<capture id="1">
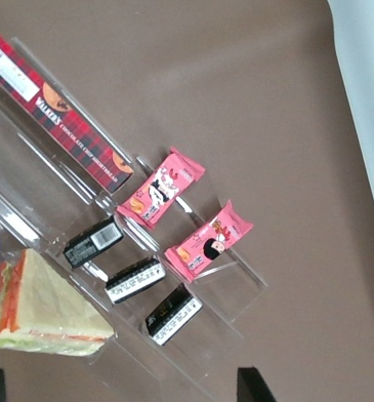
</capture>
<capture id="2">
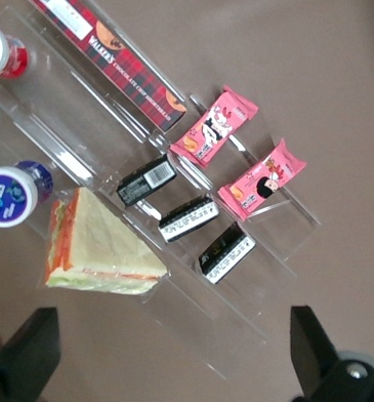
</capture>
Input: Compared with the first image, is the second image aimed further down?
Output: yes
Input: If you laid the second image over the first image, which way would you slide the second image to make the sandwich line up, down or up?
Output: down
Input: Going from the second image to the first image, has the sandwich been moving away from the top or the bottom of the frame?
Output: the top
